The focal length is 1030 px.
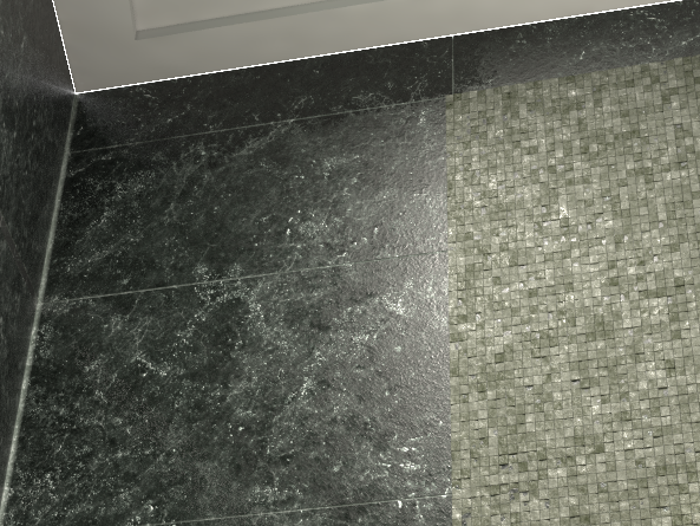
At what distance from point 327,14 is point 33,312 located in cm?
100

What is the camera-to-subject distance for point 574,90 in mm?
2449

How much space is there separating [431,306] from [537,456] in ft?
1.43

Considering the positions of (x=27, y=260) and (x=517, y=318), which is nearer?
(x=517, y=318)

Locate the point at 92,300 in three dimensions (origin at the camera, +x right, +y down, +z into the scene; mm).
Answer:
(-599, 91, 2704)

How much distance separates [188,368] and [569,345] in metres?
0.89

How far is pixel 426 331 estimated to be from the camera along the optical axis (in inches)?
92.0

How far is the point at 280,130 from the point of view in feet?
8.93

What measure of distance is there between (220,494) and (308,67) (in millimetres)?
1098

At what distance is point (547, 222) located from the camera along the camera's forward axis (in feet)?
7.66

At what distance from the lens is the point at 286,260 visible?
2551 millimetres

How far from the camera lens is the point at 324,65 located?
2760 mm

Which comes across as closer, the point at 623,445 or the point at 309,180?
the point at 623,445

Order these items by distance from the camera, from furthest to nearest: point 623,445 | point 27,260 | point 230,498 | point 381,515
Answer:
1. point 27,260
2. point 230,498
3. point 381,515
4. point 623,445

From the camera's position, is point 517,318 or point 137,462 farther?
point 137,462

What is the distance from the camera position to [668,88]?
7.72 ft

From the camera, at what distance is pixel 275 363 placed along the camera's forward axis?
2445mm

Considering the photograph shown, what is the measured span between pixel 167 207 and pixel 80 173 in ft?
0.95

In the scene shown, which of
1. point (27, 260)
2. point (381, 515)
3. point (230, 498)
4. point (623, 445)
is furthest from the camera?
point (27, 260)

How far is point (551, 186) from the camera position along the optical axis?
7.75ft

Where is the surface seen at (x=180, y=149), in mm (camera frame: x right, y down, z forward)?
(-418, -289, 2808)

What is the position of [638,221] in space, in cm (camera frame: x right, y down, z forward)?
(64, -9, 225)

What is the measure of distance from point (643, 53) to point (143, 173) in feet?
4.27
